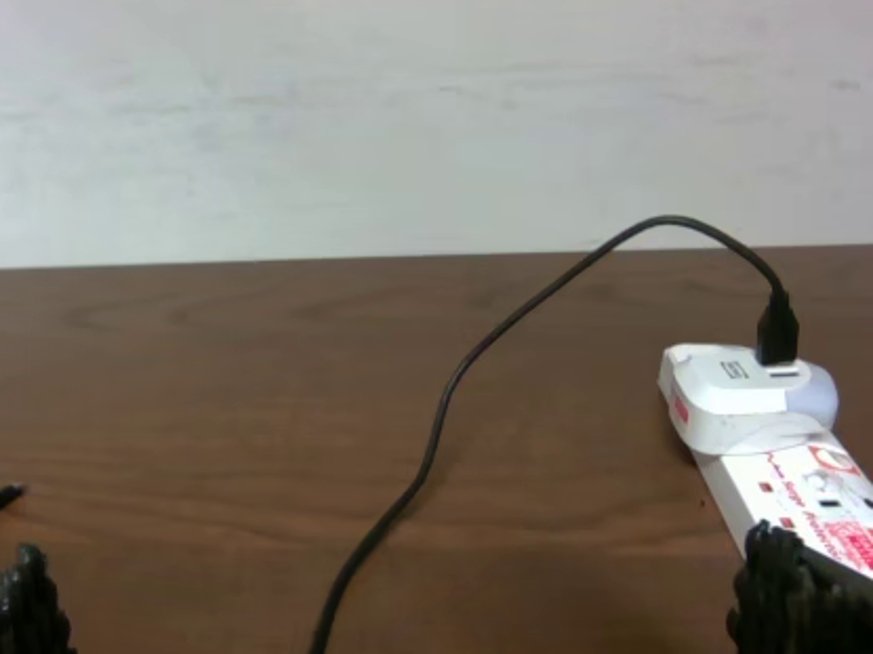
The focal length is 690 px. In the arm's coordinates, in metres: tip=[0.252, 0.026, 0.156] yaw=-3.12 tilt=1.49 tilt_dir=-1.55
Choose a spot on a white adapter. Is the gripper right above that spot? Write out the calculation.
White adapter: at (752, 411)
Spot straight below the gripper: below the picture
Gap right in the picture ≈ 0.161 m
Gap up in the picture ≈ 0.196 m
Picture right, in the arm's axes = (cos(yaw), sin(yaw)) = (cos(-3.12), sin(-3.12)) = (-1.000, -0.022)
Picture up, in the arm's axes = (-sin(yaw), cos(yaw)) = (0.022, -1.000)
Move = gap right × picture right + gap up × picture up = 0.161 × (-1.000, -0.022) + 0.196 × (0.022, -1.000) = (-0.157, -0.200) m
New position = tip + move = (0.252, 0.026) + (-0.157, -0.200) = (0.095, -0.174) m
Distance to move = √((-0.157)² + (-0.200)²) = 0.254 m
Lined up (within 0.02 m)? 0.254 ≥ 0.02, so no
